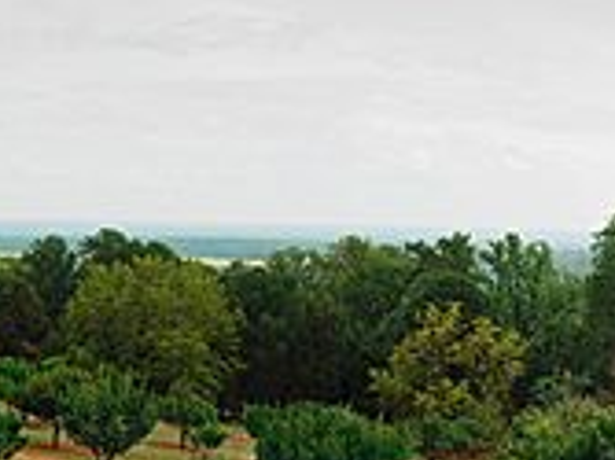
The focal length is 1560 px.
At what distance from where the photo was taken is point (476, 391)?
228 ft

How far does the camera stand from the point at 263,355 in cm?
7970

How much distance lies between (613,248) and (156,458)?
94.7 feet

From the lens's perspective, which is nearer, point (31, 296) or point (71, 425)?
point (71, 425)

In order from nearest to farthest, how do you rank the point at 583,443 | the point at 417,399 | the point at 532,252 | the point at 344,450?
the point at 583,443, the point at 344,450, the point at 417,399, the point at 532,252

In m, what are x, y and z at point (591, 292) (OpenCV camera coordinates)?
(12.85, 2.92, 73.12)

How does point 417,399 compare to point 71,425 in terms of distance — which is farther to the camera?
point 417,399

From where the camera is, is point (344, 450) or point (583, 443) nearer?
point (583, 443)

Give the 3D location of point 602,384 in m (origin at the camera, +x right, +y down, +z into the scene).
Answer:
(12.91, 7.01, 70.63)

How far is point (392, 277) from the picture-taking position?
7939cm

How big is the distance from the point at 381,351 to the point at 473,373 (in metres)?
10.3

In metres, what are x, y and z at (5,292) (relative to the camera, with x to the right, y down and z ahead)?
(-13.72, 3.09, 86.74)

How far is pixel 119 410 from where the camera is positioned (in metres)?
38.8

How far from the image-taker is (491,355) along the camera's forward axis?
66.6 metres

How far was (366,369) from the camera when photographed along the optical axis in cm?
7804

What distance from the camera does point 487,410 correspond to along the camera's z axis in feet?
199

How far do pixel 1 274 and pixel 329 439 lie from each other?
56280 millimetres

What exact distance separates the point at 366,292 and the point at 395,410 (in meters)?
11.8

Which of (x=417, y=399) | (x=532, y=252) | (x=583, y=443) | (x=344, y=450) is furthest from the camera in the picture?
(x=532, y=252)

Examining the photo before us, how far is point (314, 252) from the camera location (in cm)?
8405

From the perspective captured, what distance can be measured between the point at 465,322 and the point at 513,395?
4.04 metres

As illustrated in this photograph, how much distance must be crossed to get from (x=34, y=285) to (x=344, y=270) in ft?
53.6

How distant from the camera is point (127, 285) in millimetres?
74067
